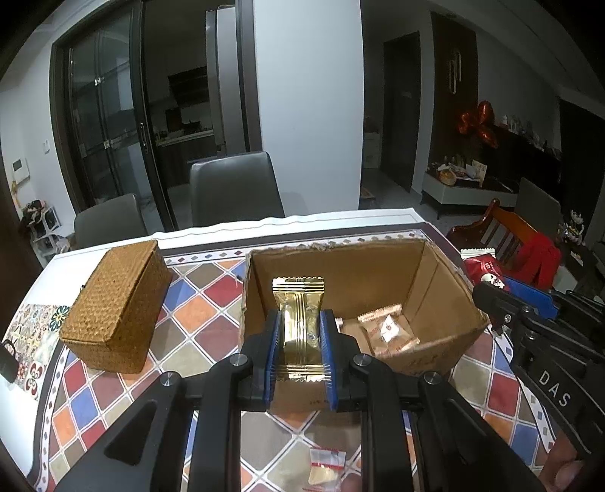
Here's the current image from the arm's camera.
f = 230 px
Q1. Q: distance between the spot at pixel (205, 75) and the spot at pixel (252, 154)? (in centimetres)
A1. About 273.2 cm

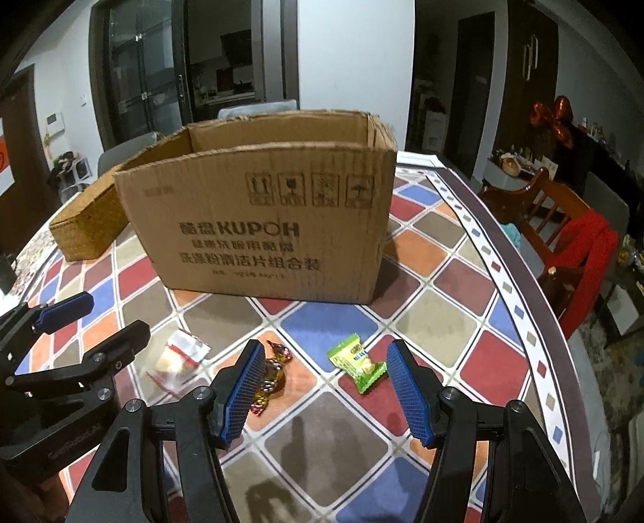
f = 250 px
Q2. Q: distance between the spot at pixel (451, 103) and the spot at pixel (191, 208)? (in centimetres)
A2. About 363.8 cm

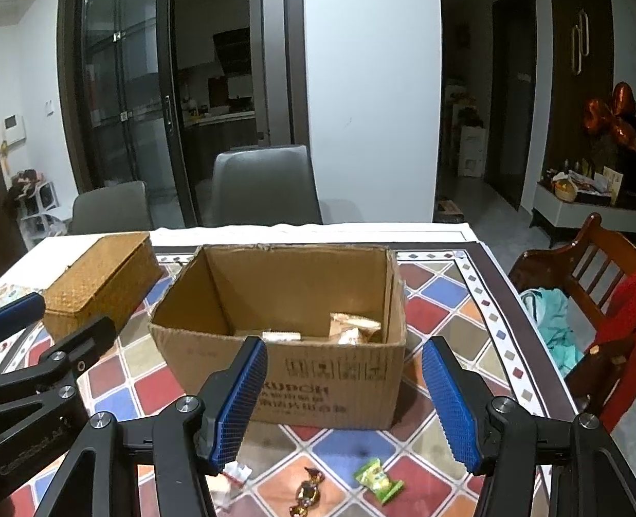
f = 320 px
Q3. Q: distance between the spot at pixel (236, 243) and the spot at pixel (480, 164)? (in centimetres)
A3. About 336.8 cm

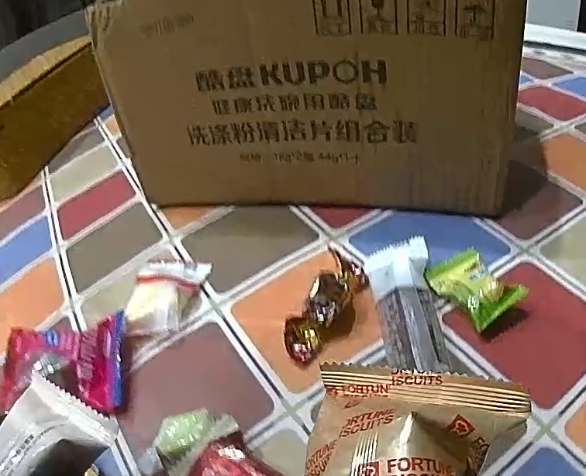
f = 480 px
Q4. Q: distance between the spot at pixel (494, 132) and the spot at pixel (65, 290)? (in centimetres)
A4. About 27.1 cm

